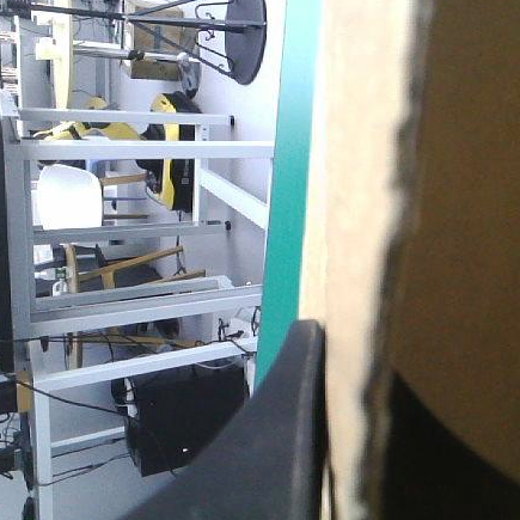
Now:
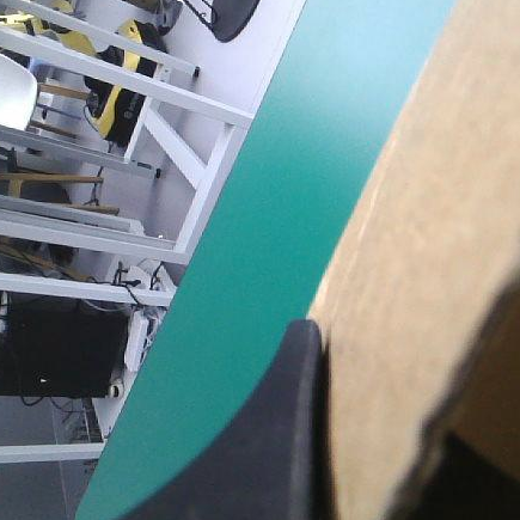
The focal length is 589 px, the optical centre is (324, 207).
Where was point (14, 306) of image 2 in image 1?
[139, 388]
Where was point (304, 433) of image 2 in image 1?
on the gripper
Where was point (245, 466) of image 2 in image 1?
on the gripper
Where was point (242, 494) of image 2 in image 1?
on the gripper
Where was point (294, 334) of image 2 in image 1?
on the gripper
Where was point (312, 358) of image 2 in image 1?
on the gripper
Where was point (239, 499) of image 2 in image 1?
on the gripper
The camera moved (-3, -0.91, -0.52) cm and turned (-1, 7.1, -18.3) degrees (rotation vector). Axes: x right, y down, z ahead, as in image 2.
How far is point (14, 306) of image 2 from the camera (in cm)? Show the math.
Match in image 1: (139, 388)
Lens distortion: small
Without the rotation = (139, 388) rotated by (1, -7.1, 18.3) degrees = (8, 304)
Disparity in x = 8 − 14 = -6 px, too small to triangulate
Estimated depth ≈ 217.2 cm
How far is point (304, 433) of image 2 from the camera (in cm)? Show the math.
Match in image 1: it moves with the camera, so can't triangulate
Estimated depth ≈ 7.7 cm
